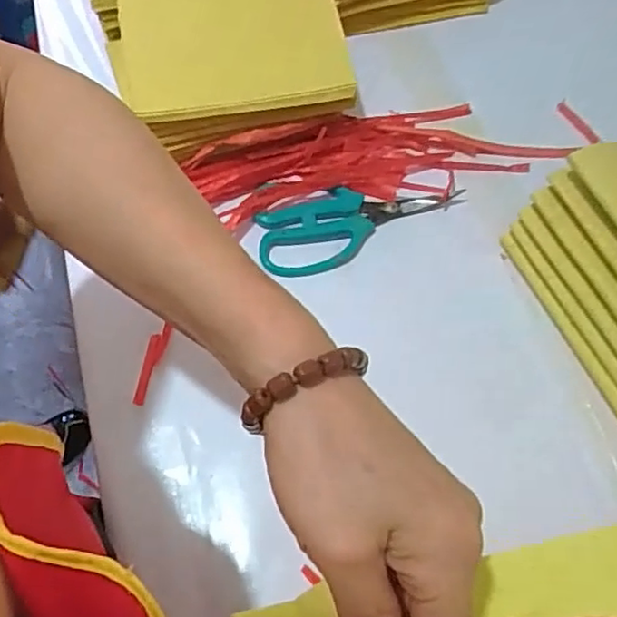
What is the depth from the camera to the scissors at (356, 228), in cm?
46.9
